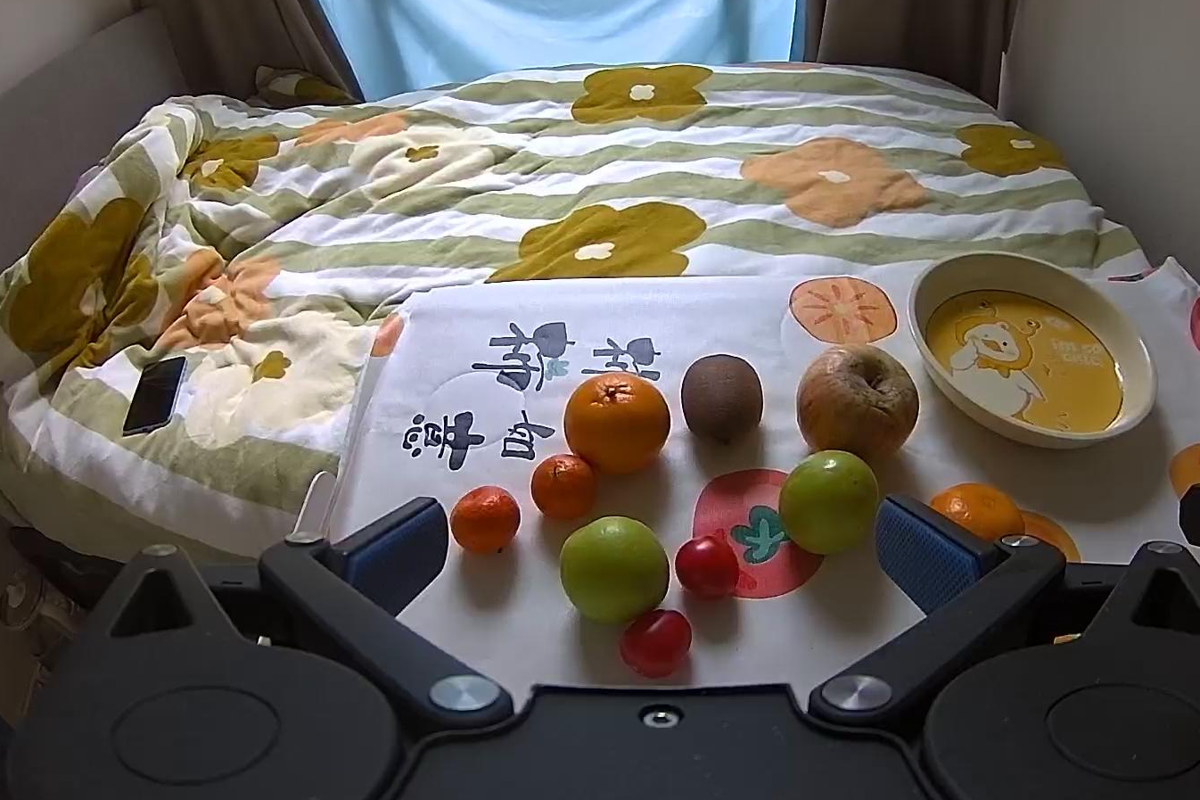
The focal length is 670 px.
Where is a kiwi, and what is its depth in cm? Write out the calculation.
Location: (722, 398)
Edge pixels: (681, 399), (762, 399)
Size in the image = 762 - 681 = 81 px
Actual size ≈ 4.8 cm
Distance = focal length * actual size / size in the image = 670 * 4.8 / 81 = 39.7 cm
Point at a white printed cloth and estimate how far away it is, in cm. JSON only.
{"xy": [513, 313], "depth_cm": 49.5}
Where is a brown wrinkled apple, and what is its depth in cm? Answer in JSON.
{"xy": [858, 402], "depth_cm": 34.0}
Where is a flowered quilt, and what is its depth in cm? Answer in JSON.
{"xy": [584, 161], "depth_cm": 106.6}
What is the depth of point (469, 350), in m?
0.465
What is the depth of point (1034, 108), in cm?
129.9
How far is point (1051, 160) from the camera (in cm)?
100.7
